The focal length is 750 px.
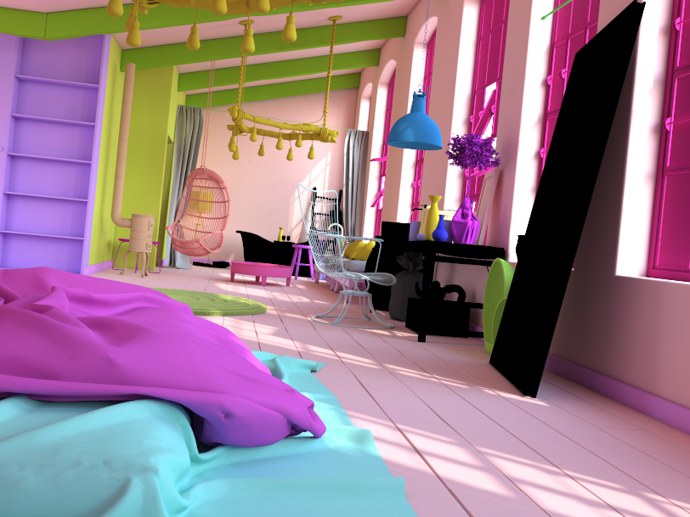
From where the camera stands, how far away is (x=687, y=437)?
346 cm

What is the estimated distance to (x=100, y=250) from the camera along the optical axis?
1038cm

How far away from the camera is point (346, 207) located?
13.4 metres

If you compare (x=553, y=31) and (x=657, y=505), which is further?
(x=553, y=31)

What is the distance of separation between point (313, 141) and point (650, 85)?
1106 centimetres

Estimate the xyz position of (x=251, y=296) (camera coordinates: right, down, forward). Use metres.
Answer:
(-1.07, 0.44, 8.67)

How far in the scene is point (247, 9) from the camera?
539 cm

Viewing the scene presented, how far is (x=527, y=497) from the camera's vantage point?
2376 mm

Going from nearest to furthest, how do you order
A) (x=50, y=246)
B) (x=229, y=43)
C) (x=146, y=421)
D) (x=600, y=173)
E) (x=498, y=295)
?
(x=146, y=421), (x=600, y=173), (x=498, y=295), (x=50, y=246), (x=229, y=43)

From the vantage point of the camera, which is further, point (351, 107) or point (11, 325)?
point (351, 107)

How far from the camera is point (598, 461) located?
2896 mm

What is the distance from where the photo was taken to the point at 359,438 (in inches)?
112

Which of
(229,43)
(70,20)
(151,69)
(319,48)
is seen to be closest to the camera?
(70,20)

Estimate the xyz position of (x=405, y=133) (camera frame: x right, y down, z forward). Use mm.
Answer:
(551, -1132, 6794)

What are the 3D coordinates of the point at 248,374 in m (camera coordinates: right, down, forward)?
(-0.34, 0.41, 2.65)

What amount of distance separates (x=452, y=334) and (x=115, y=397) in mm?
4193

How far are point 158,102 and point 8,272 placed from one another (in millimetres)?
8616

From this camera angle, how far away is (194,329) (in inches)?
113

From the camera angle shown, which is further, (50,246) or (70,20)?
(50,246)

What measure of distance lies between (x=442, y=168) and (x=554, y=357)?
3.70 meters

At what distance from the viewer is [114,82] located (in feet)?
33.1

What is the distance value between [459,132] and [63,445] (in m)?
6.88

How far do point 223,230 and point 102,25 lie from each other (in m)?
3.57
